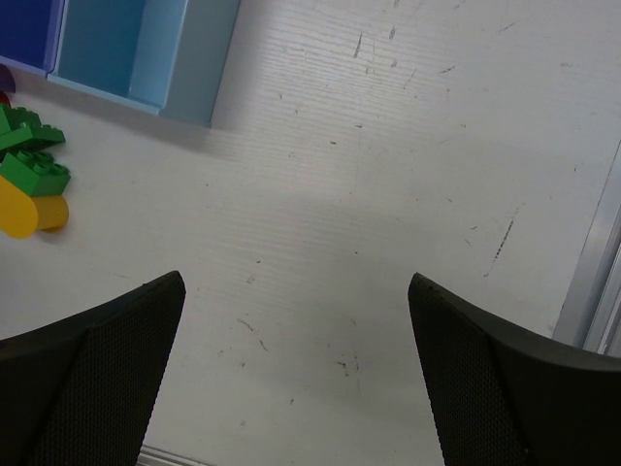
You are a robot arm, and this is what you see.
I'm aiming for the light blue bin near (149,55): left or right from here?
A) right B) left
B)
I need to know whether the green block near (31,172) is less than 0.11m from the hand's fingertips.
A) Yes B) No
B)
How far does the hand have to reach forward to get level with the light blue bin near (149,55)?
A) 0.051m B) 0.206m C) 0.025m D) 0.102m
B)
